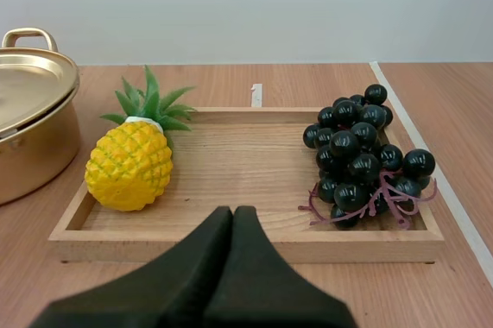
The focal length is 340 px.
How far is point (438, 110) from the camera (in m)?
0.38
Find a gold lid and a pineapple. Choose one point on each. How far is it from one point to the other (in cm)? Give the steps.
Gold lid: at (33, 78), depth ≈ 29.6 cm
Pineapple: at (129, 166), depth ≈ 22.1 cm
Difference in the image plane ≈ 13.8 cm
Depth difference = 29.6 − 22.1 = 7.5 cm
Distance = √(difference in the image plane² + depth difference²) = √(13.8² + 7.5²) = 15.7 cm
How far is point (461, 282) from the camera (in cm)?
21.6
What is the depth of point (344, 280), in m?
0.22
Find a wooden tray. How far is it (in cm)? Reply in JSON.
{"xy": [244, 156], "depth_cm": 30.4}
